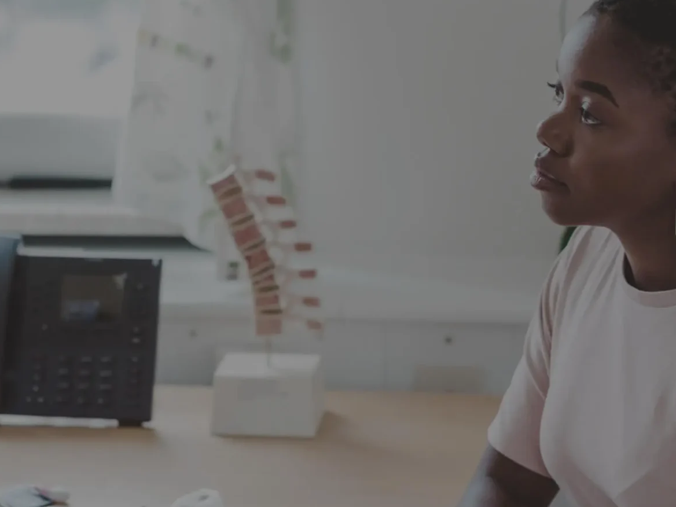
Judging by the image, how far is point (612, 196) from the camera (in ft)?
3.73

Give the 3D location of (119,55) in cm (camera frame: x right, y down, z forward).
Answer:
(-39, -36, 221)

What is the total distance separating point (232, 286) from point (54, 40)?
62cm

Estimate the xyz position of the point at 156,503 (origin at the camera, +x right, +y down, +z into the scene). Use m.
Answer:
(-0.20, 0.28, 1.37)

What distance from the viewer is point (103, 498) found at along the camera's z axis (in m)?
1.38

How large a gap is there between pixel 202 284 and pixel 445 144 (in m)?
0.45

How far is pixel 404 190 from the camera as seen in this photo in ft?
6.64

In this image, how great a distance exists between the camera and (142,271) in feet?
5.40

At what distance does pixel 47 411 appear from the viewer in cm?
160

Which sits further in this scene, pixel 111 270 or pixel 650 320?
pixel 111 270

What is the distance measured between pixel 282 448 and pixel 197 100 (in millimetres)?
580

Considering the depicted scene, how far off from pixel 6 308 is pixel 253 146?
46 cm

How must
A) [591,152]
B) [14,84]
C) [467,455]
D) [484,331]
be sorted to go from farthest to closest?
[14,84]
[484,331]
[467,455]
[591,152]

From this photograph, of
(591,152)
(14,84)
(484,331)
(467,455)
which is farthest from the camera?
(14,84)

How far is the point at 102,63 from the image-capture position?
7.27 feet

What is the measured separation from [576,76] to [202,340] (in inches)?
35.1

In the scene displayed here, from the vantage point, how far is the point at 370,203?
2.03m

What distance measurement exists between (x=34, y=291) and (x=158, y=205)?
1.03ft

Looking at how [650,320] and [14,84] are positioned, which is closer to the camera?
[650,320]

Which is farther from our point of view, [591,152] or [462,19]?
[462,19]

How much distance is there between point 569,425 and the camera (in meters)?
1.24

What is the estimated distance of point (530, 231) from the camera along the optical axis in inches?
80.1

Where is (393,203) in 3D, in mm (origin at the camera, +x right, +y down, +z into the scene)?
(88, -81, 2032)
